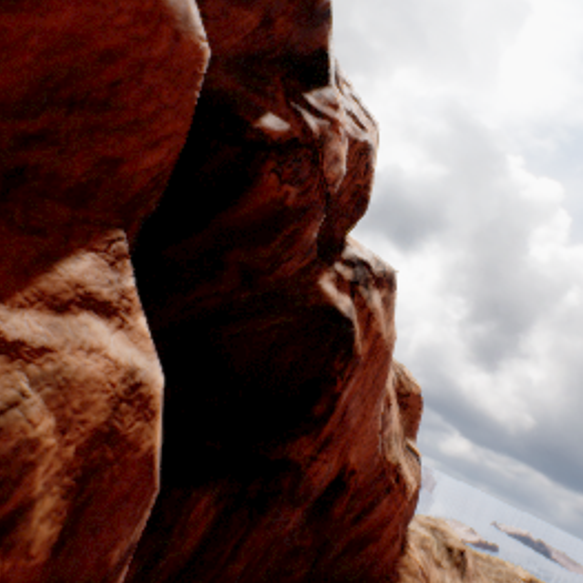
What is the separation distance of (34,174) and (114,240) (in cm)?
88

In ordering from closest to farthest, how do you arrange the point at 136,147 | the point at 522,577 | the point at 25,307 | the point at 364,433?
the point at 25,307 → the point at 136,147 → the point at 364,433 → the point at 522,577

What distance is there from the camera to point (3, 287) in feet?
15.7

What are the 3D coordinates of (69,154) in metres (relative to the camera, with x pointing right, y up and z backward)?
(-1.56, 1.03, -5.47)

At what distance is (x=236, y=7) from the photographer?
816cm

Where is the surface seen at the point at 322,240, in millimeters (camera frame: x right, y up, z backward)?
(565, 826, -11034)

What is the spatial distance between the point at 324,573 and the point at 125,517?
8.64 meters

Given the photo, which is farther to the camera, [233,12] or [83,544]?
[233,12]

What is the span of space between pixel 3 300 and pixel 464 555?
17.0 meters

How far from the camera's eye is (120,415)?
528 cm

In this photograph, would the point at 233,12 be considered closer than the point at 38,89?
No

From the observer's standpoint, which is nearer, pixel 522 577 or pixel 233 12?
pixel 233 12

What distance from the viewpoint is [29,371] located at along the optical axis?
4.61 meters

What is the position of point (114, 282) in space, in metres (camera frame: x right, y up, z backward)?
(-1.30, 0.10, -5.77)

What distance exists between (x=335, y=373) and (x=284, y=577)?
4.03 meters

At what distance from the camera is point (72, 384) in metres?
4.90

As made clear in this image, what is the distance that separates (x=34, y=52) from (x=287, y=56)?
576 cm

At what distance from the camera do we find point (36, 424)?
446 centimetres

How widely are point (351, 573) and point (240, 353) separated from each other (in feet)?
20.3

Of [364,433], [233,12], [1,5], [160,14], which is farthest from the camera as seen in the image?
[364,433]

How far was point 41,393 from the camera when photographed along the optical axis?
183 inches

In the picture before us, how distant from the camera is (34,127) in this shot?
16.7ft

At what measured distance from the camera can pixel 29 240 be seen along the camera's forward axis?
16.8 ft
